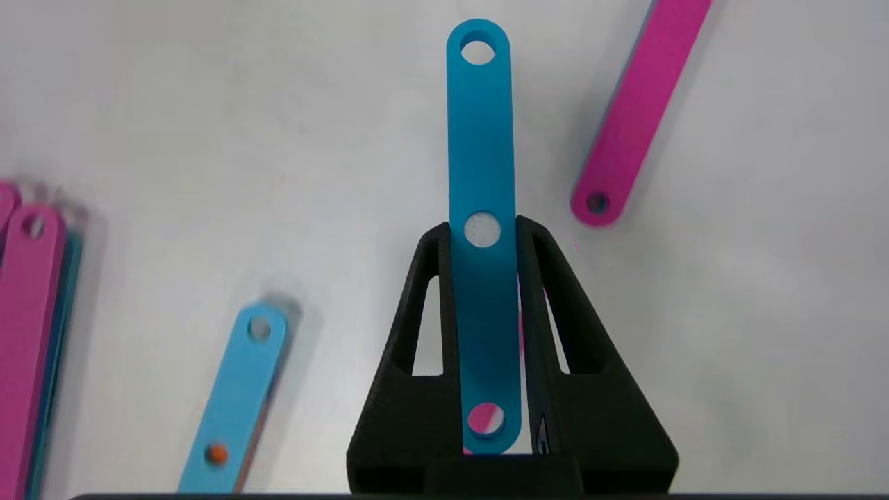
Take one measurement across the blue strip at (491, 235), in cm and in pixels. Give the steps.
Real span ≈ 1.8 cm
Edge pixels: (451, 237), (514, 235)
Span in the image = sqrt((514 - 451)^2 + (237 - 235)^2) = 63 px
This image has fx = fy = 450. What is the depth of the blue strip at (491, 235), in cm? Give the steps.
Depth = focal length * real span / span in the image = 450 * 1.8 / 63 = 12.9 cm
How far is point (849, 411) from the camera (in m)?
0.18
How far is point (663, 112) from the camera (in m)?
0.18
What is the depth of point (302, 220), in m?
0.19
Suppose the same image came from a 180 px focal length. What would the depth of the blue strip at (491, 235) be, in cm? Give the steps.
Depth = focal length * real span / span in the image = 180 * 1.8 / 63 = 5.1 cm
